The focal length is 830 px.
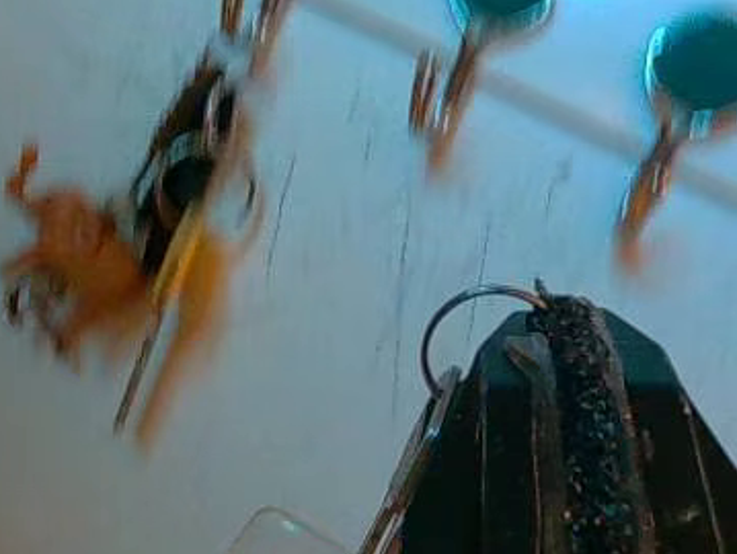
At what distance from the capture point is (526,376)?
8.7 cm

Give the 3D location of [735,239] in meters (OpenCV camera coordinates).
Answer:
(0.073, -0.008, 0.156)

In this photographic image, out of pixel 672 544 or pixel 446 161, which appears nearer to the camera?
pixel 672 544

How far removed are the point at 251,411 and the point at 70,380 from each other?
44 millimetres

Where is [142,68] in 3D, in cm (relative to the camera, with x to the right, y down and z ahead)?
(-5.0, -4.7, 19.1)

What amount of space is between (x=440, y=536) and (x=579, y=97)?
115 mm

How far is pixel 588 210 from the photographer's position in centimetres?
16.5

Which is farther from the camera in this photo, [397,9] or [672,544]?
[397,9]

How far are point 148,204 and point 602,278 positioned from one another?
10.1 cm

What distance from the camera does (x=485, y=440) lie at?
80mm

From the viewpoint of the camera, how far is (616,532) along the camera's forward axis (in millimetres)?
69

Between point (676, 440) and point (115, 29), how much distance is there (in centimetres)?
16.0

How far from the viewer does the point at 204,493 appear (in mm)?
189

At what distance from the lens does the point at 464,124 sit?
0.563 ft

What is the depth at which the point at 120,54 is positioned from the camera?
0.192m

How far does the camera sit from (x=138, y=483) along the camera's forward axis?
194 mm

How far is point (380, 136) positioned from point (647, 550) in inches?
4.84

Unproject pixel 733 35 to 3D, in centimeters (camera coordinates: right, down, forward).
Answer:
(7.4, -4.9, 15.6)

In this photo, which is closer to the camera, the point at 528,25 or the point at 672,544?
the point at 672,544

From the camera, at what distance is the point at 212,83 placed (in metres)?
0.187

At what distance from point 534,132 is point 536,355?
8.8cm
